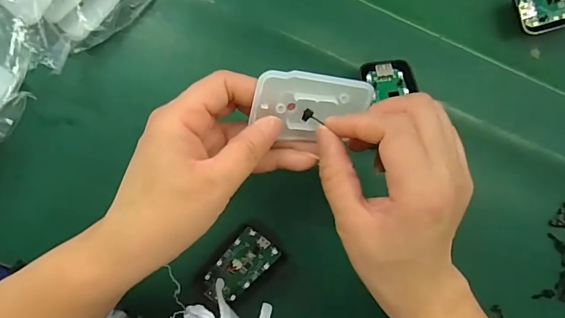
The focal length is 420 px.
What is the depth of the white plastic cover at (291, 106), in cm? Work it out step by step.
Opposite edges: (255, 87), (369, 106)
Real span ≈ 6.6 cm
Span in the image = sqrt((369 - 255)^2 + (106 - 87)^2) = 116 px
Depth = focal length * real span / span in the image = 420 * 6.6 / 116 = 23.9 cm
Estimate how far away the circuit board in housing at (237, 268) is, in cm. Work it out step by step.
Opposite edges: (267, 237), (210, 301)
Real span ≈ 6.3 cm
Span in the image = sqrt((267 - 210)^2 + (301 - 237)^2) = 86 px
Depth = focal length * real span / span in the image = 420 * 6.3 / 86 = 30.8 cm
